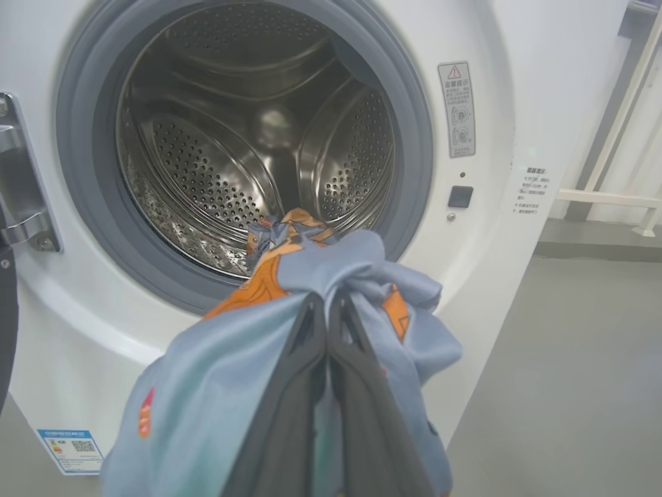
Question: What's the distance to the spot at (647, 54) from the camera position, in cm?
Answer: Approximately 101.2 cm

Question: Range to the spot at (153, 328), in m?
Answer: Approximately 0.371 m

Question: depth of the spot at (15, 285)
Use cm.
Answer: Approximately 27.2 cm

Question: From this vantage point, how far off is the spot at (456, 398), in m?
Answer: Approximately 0.467 m

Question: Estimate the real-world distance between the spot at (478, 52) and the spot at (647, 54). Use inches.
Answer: Approximately 50.2 in

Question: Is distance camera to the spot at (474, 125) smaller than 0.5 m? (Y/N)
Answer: Y

